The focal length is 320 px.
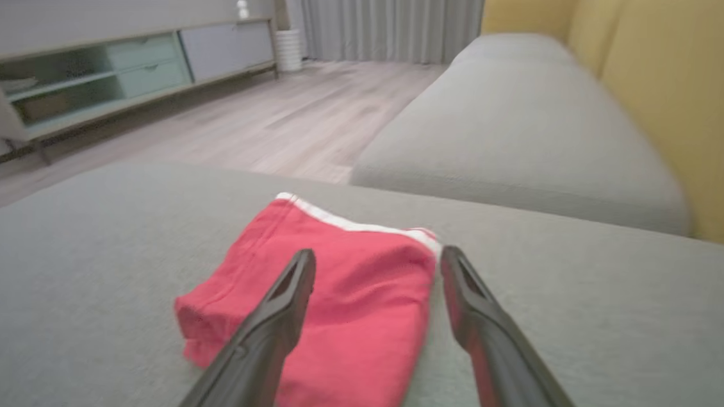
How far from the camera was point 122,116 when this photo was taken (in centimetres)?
226.1

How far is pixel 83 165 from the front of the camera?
5.141ft

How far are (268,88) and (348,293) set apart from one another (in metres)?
2.820

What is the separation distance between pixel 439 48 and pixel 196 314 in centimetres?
366.9

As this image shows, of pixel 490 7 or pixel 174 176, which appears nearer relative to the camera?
pixel 174 176

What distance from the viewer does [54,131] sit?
159.7cm

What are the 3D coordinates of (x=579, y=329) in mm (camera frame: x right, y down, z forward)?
(155, 89, 209)

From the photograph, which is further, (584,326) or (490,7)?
(490,7)

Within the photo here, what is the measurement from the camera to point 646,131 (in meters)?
0.692

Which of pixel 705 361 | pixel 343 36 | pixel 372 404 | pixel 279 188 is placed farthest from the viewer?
pixel 343 36

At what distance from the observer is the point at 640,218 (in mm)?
431

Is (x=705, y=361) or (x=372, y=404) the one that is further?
(x=705, y=361)

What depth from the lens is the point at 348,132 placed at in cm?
173.8

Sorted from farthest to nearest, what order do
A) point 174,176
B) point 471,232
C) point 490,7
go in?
point 490,7 > point 174,176 > point 471,232

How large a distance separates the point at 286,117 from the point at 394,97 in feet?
2.596

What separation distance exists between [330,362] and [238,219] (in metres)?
0.233

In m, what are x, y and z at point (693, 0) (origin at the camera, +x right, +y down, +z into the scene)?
(0.687, -0.424, 0.621)

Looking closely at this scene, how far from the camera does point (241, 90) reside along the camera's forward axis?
274.0 cm

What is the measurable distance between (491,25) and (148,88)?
2.373 meters

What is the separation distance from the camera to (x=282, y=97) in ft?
8.025

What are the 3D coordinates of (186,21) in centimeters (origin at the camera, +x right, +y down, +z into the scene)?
(-130.6, -135.0, 247.3)

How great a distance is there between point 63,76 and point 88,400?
85.67 inches

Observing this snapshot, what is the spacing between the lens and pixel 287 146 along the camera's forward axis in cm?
162.8
